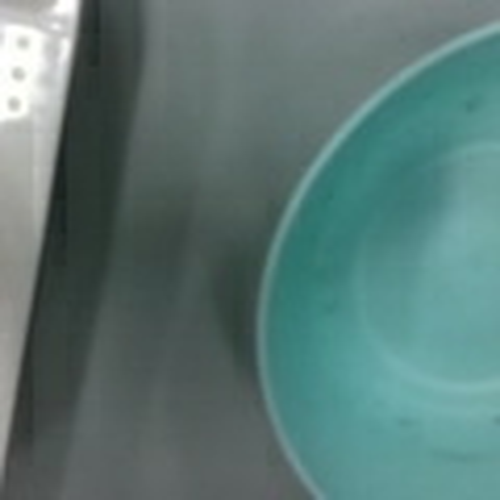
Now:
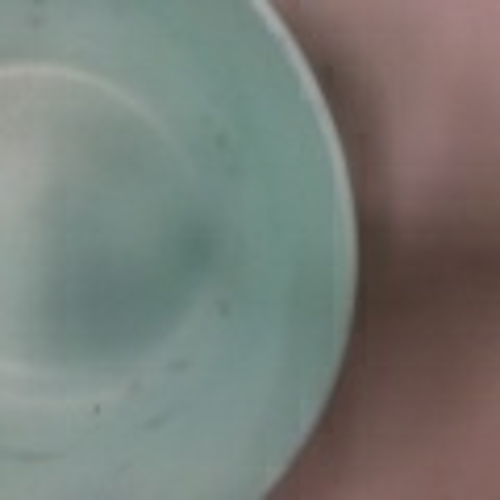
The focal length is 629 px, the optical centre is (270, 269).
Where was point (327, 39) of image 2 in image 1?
out of view
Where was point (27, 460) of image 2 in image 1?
[465, 457]
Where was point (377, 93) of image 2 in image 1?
out of view
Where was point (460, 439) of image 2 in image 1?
out of view
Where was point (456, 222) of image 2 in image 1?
out of view
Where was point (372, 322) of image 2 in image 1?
out of view
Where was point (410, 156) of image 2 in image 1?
out of view
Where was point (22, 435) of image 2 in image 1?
[454, 436]
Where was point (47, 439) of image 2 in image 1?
[471, 441]
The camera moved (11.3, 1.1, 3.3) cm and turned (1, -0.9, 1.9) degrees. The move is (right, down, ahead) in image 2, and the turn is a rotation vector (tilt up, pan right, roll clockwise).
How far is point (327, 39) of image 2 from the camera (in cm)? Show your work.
Match in image 1: out of view, so can't triangulate
Depth ≈ 13.4 cm
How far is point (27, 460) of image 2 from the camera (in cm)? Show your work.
Match in image 1: (465, 457)
Lens distortion: small
Corrected for the turn = (465, 457) rotated by (-1, 0.9, -1.9) degrees = (483, 463)
Parallax in x = 483 − 27 = 456 px
Pixels from centre = 483 − 270 = 213 px
Depth = (focal length × move right − pixels from centre × move ahead) ÷ parallax = (629 × 11.3 − 213 × 3.3) ÷ 456 = (7107.7 − 702.9) ÷ 456 = 6404.8 ÷ 456 = 14.0 cm
